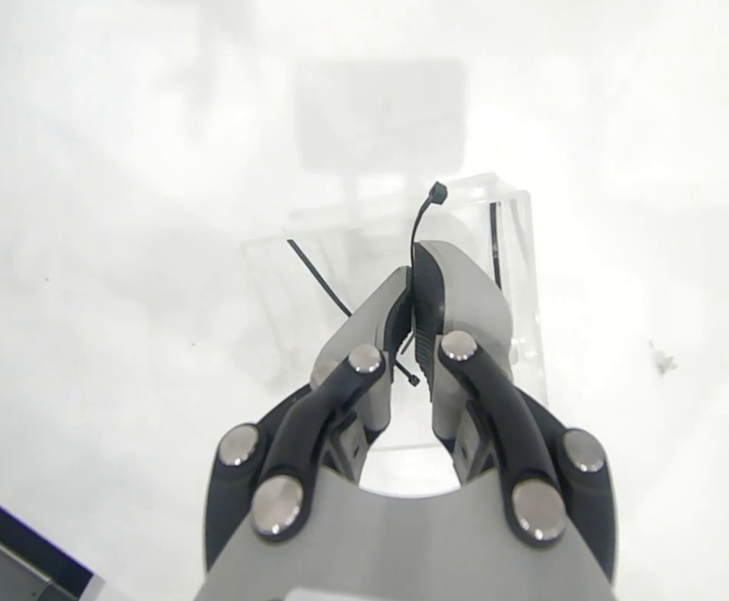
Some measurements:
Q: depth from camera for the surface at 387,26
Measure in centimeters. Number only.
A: 11.3
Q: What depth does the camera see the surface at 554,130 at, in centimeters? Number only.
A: 11.4
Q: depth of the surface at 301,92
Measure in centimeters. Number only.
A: 12.9
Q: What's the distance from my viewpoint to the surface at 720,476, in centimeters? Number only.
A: 16.3
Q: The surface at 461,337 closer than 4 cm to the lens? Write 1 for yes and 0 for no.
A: 0
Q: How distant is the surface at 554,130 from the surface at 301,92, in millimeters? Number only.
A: 98
